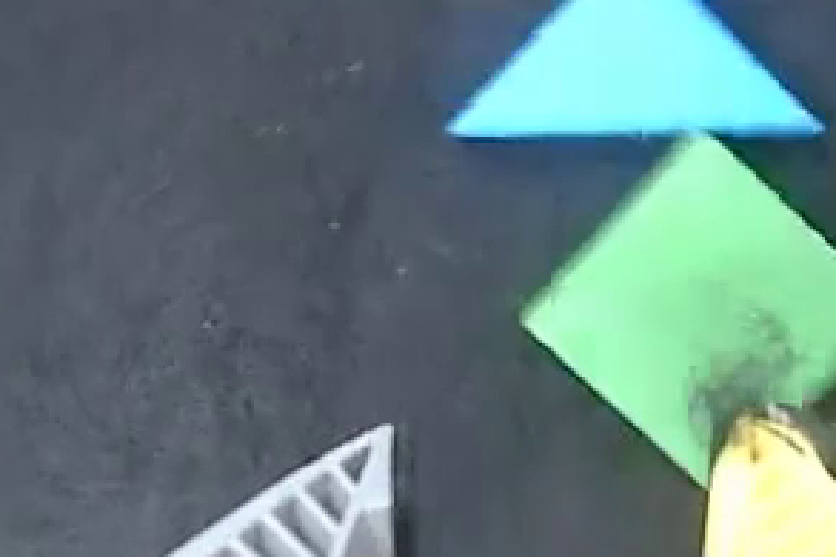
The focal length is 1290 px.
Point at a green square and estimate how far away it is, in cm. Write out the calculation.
Pixel: (706, 307)
Endpoints: (608, 222), (806, 403)
Size in the image = √((806 - 608)² + (403 - 222)²) = 268 px
Real size ≈ 3.6 cm
Depth = focal length × real size / size in the image = 1290 × 3.6 / 268 = 17.3 cm
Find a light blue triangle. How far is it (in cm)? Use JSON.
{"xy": [634, 58], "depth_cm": 16.9}
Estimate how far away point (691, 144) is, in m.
0.17
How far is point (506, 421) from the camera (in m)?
0.18
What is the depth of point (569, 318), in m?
0.17
